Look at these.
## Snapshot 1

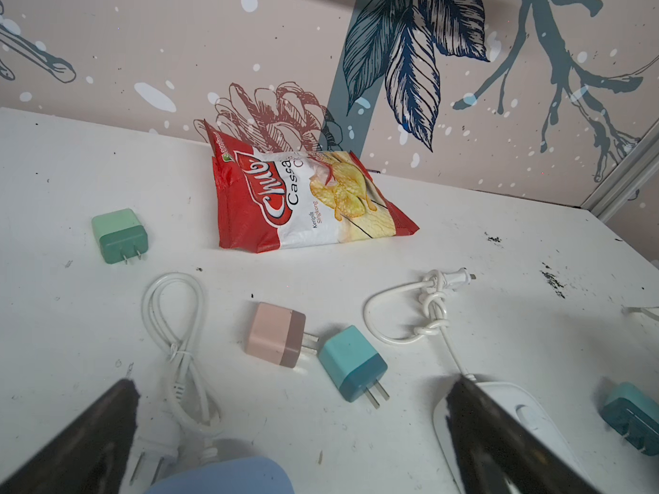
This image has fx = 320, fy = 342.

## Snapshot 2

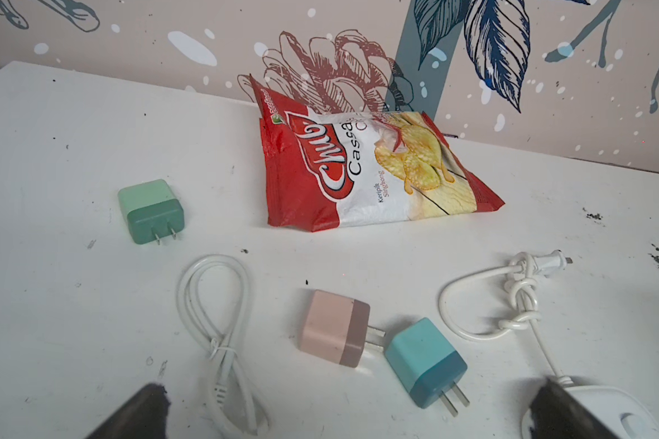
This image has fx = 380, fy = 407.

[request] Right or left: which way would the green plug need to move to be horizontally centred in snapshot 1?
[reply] Right.
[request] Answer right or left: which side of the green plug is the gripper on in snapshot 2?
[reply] Right.
